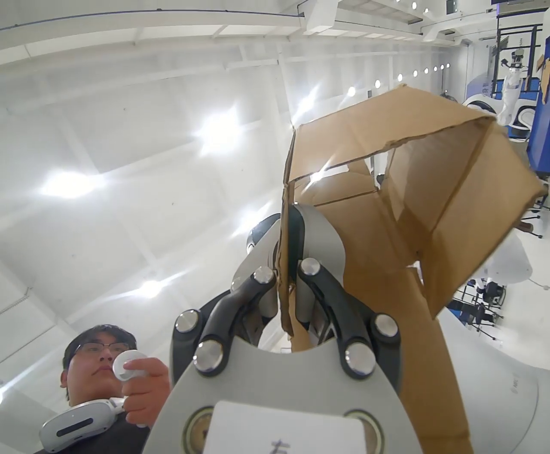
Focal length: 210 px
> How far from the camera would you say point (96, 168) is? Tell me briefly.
The depth of point (96, 168) is 292.2 centimeters.
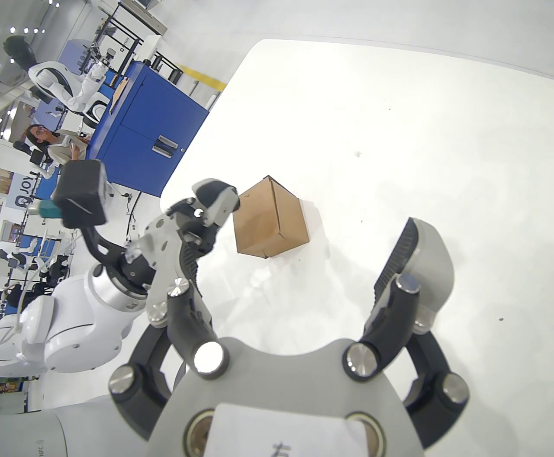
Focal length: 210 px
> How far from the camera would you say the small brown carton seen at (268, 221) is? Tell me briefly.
The depth of the small brown carton seen at (268, 221) is 28.6 centimeters.
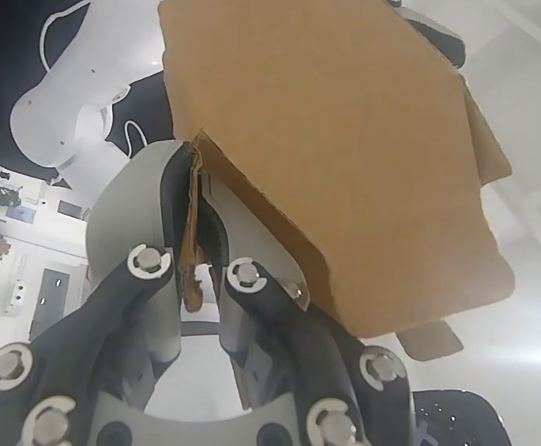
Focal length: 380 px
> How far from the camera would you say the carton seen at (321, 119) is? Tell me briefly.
The depth of the carton seen at (321, 119) is 11.2 centimeters.
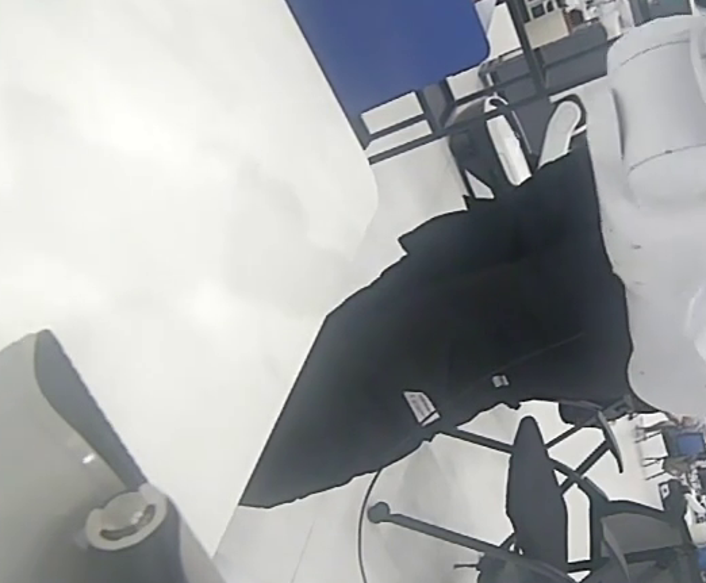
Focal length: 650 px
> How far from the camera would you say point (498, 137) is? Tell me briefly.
The depth of point (498, 137) is 350.1 centimeters.
